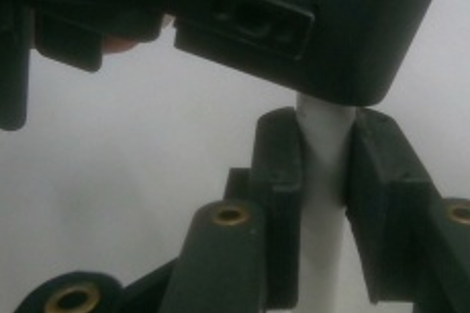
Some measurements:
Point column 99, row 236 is zero centimetres above the work surface.
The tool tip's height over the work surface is eight centimetres.
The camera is sixteen centimetres above the work surface.
